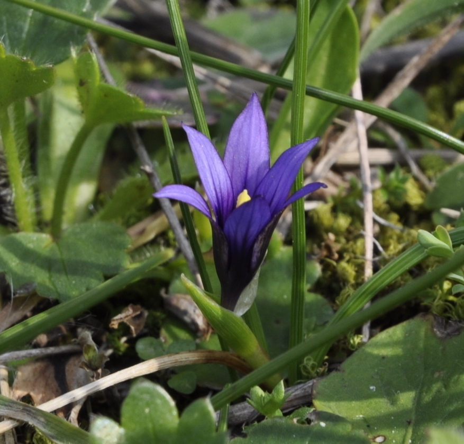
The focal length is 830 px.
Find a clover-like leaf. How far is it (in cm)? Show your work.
Position in the image: (107, 97)
Edges: (74, 70), (157, 118)
Size in the image = √((157 - 74)² + (118 - 70)²) = 96 px
True size ≈ 1.0 cm
Distance from the camera = focal length × true size / size in the image = 830 × 1.0 / 96 = 8.6 cm
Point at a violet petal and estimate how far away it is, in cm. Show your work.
Position in the image: (248, 149)
Edges: (235, 201), (254, 92)
Size in the image = √((254 - 235)² + (201 - 92)²) = 111 px
True size ≈ 1.0 cm
Distance from the camera = focal length × true size / size in the image = 830 × 1.0 / 111 = 7.5 cm
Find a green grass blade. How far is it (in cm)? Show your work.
Position in the image: (187, 212)
Edges: (163, 117), (208, 292)
Size in the image = √((208 - 163)² + (292 - 117)²) = 181 px
True size ≈ 1.8 cm
Distance from the camera = focal length × true size / size in the image = 830 × 1.8 / 181 = 8.3 cm
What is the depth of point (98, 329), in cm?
9.1
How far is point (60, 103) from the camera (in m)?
0.110
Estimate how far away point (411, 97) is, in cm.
12.2
